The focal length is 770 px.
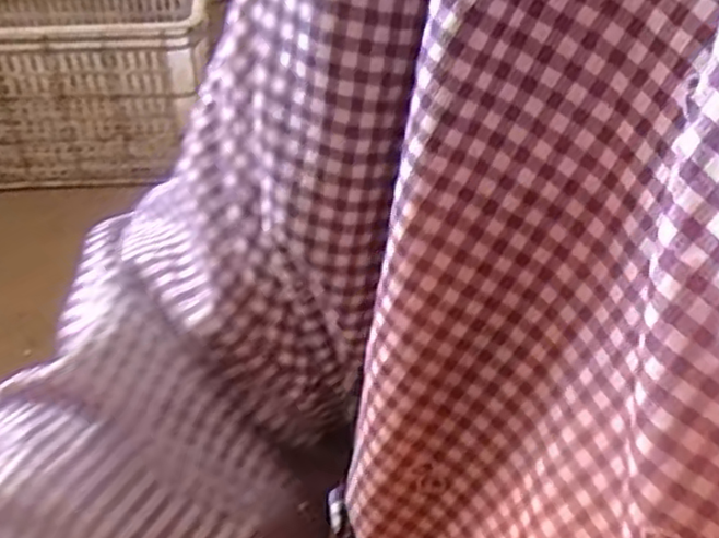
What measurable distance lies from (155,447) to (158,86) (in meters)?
0.92

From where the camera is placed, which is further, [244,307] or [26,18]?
[26,18]

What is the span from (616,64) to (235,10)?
0.12 metres

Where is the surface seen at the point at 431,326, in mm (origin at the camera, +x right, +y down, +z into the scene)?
(18, 15, 195)

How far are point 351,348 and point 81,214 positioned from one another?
1.02m

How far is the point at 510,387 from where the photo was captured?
199mm

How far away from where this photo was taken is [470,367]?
0.20 meters

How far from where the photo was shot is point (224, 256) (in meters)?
0.24

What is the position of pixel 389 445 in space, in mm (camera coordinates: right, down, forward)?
(8, 50, 213)

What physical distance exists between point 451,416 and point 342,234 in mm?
57

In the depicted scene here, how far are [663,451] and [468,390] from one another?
0.205 ft

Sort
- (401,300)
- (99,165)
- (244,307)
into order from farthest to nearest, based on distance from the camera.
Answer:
1. (99,165)
2. (244,307)
3. (401,300)

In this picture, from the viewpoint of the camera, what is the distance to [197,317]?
250 millimetres

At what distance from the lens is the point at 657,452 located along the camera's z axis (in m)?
0.15

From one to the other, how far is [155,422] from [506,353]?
12.3 cm

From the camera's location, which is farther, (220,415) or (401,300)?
(220,415)

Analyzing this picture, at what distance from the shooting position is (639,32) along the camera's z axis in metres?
0.16

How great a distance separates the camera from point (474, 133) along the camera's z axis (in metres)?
0.18

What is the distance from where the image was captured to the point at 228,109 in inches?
9.46

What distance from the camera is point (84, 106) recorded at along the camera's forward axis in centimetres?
107.9

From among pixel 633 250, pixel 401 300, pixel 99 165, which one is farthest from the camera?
pixel 99 165

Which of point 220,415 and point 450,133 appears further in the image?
point 220,415

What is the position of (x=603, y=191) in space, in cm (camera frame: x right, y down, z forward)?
(5.3, -1.6, 17.5)
